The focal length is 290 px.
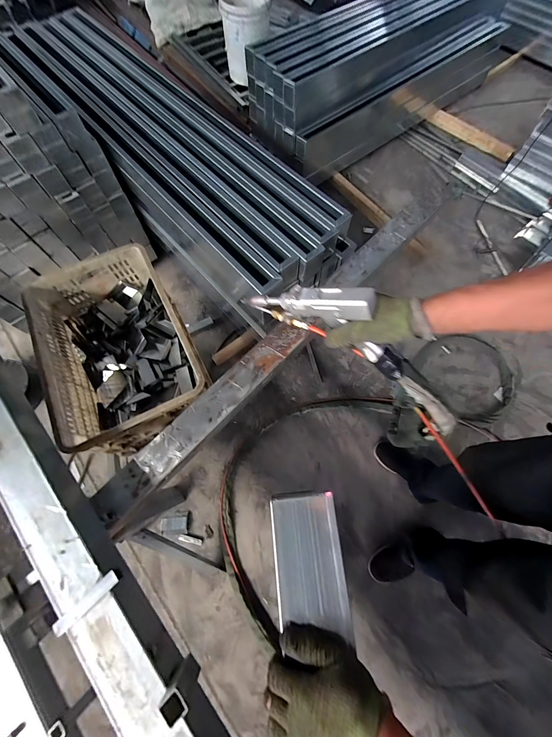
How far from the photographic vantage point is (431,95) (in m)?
1.82

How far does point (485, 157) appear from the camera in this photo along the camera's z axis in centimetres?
177.8

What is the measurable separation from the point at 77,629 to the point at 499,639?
1312mm

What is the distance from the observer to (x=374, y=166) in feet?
6.05

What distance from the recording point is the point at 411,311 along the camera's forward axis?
384 millimetres

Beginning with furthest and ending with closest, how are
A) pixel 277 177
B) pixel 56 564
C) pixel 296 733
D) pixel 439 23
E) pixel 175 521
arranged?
pixel 439 23 → pixel 175 521 → pixel 277 177 → pixel 56 564 → pixel 296 733

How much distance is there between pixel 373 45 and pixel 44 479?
2.18 m

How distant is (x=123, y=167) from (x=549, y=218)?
2.17 meters

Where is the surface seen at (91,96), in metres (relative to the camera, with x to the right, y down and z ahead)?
(-0.692, -1.024, 1.025)

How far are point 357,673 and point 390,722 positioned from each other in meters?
0.05

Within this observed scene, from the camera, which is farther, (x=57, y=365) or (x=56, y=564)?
(x=57, y=365)

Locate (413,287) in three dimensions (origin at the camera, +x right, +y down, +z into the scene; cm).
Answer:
(82.2, -48.7, 168.0)

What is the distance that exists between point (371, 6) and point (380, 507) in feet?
8.11

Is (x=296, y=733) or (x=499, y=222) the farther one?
(x=499, y=222)

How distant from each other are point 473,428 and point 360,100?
1875mm

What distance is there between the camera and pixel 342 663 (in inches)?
14.46

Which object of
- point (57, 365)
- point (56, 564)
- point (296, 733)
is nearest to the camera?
point (296, 733)

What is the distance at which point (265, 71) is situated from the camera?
1.26 m

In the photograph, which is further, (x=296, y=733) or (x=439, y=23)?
(x=439, y=23)

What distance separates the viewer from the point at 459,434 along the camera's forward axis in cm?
122.1

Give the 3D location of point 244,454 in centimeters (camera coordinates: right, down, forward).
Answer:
(-13.7, 36.3, 124.8)

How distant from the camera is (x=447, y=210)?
1.73 metres

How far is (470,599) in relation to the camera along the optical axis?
70.0 cm
